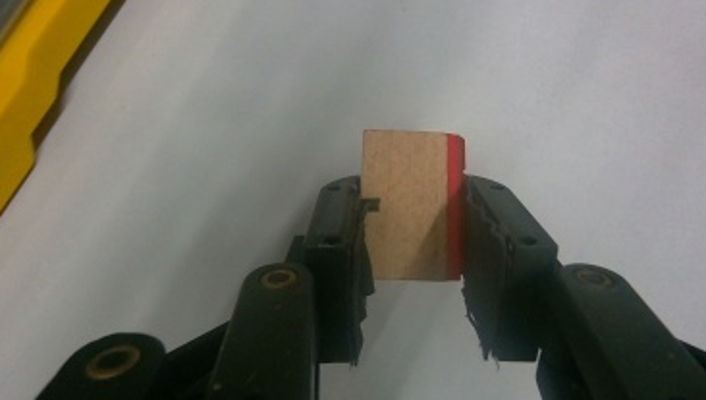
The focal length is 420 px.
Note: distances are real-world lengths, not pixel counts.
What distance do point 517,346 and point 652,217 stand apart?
104mm

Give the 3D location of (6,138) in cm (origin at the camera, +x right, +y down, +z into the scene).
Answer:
(-11.8, -2.1, 14.7)

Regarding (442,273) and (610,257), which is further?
(610,257)

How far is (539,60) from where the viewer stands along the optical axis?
0.153 m

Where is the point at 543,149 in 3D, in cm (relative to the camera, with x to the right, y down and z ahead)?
(6.8, -1.8, 14.7)

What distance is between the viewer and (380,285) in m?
0.146

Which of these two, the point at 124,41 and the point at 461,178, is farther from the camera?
the point at 124,41

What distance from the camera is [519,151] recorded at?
0.148 meters

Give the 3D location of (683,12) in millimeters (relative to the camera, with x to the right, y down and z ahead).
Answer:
(124, -70, 150)

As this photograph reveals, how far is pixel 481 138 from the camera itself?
0.150 m

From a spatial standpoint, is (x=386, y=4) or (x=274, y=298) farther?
(x=386, y=4)

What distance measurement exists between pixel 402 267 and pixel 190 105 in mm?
116

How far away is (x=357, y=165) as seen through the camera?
15.3 centimetres

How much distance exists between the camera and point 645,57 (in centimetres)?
14.9

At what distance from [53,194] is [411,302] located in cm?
13.9

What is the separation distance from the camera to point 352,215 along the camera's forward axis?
82 millimetres

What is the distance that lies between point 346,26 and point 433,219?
0.345 feet

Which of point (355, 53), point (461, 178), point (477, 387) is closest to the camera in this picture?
point (461, 178)

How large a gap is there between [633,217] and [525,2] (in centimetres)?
8.9

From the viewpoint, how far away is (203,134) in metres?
0.160

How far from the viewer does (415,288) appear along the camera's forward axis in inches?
5.67

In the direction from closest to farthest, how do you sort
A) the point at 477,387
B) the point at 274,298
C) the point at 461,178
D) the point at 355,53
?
the point at 274,298
the point at 461,178
the point at 477,387
the point at 355,53

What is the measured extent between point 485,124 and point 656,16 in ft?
0.256
